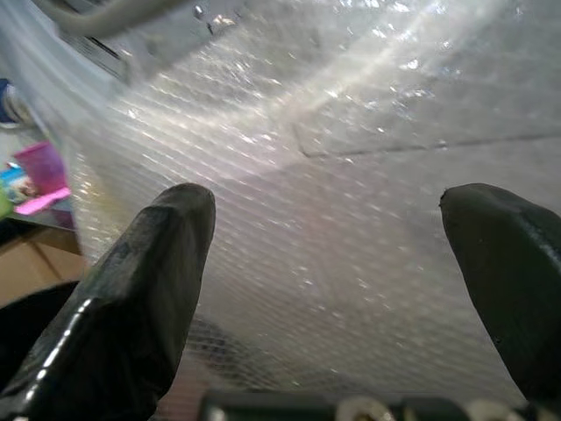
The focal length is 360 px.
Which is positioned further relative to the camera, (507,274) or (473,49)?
(473,49)

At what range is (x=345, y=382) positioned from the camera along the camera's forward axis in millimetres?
199

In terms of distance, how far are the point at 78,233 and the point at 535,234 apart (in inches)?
13.78

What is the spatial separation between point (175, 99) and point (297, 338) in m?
0.152

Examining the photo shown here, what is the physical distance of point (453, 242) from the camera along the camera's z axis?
94 mm

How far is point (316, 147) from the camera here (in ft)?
0.466

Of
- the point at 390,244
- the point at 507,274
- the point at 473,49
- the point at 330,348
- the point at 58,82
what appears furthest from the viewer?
the point at 58,82

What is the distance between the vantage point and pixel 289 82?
143 millimetres

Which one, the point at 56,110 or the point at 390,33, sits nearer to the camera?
the point at 390,33

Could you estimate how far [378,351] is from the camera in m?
0.174

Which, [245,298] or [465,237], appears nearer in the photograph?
[465,237]

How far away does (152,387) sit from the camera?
65 mm

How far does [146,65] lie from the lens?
21.3 cm

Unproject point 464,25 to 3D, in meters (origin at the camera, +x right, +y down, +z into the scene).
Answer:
(0.052, -0.051, 0.100)

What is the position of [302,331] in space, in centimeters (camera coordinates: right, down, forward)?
(1.2, 7.0, 19.6)

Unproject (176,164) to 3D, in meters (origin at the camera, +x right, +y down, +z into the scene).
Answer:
(-0.058, -0.023, 0.196)

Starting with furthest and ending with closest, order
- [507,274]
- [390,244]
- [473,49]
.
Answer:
[390,244]
[473,49]
[507,274]

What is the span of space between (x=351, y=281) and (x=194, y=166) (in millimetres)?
99

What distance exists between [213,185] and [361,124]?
8.6 centimetres

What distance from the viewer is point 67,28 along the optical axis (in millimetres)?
237

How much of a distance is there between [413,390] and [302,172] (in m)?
0.124

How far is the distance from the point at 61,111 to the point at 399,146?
0.882 feet

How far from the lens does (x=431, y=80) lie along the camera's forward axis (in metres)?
0.110
